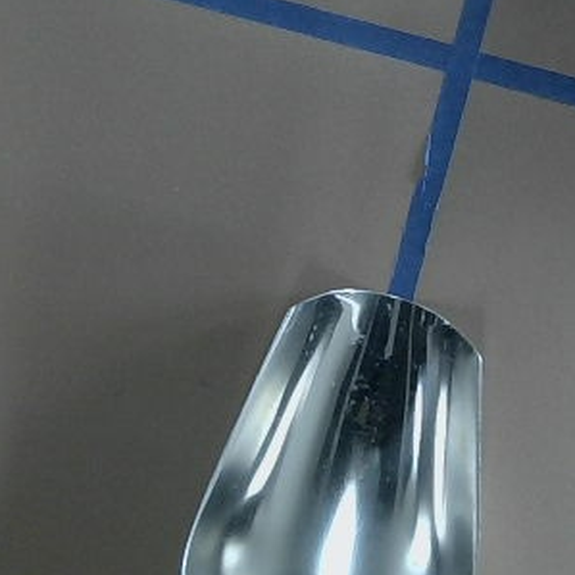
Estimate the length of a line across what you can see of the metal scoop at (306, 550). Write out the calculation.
Actual size ~ 9.7 cm
Endpoints: (191, 537), (472, 569)
Size in the image = sqrt((472 - 191)**2 + (569 - 537)**2) = 283 px
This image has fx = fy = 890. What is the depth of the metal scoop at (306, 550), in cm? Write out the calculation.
Depth = focal length * actual size / size in the image = 890 * 9.7 / 283 = 30.5 cm
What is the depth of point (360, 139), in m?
0.325
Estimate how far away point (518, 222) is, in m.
0.328
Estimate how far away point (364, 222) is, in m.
0.326
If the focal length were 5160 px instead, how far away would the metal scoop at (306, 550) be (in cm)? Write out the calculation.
Depth = focal length * actual size / size in the image = 5160 * 9.7 / 283 = 176.9 cm
